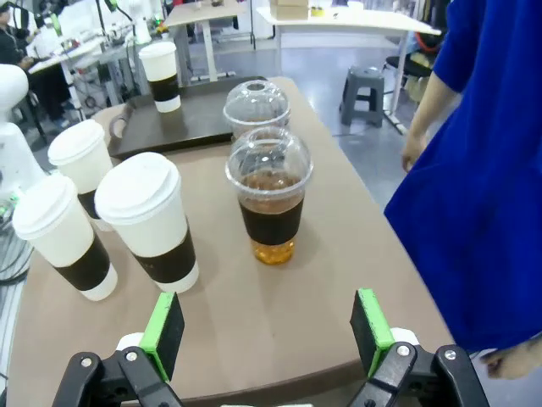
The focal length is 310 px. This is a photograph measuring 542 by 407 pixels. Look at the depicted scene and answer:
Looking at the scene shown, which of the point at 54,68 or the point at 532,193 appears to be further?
the point at 54,68

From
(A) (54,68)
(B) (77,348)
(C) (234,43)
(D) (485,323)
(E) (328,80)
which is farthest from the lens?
(C) (234,43)

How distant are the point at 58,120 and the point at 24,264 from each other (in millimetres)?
2584

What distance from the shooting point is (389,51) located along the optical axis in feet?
12.81

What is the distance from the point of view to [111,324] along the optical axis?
34.1 centimetres

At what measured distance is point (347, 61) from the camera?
3.47 m

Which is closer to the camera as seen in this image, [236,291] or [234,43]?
[236,291]

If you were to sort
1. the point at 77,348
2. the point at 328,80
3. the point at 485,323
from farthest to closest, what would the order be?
1. the point at 328,80
2. the point at 485,323
3. the point at 77,348

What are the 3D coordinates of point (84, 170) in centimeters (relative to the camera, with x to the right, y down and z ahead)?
(-25.0, -5.5, 35.5)

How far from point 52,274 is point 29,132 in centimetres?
340.5

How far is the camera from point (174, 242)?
30.6 cm

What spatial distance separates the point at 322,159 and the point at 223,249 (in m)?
0.26

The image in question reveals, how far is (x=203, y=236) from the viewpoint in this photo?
0.44m

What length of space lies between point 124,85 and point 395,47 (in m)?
3.87

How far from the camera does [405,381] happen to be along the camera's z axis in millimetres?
79

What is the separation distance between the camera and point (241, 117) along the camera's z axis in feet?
1.26

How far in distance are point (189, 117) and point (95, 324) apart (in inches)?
20.26

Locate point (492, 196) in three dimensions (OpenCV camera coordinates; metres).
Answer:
(0.281, -0.020, 0.320)

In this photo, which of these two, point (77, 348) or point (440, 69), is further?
point (440, 69)

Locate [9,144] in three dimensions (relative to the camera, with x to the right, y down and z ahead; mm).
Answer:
(-671, -172, 566)

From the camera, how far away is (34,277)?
1.272 feet

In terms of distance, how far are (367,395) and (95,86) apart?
324.2cm

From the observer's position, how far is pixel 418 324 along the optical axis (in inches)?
12.91
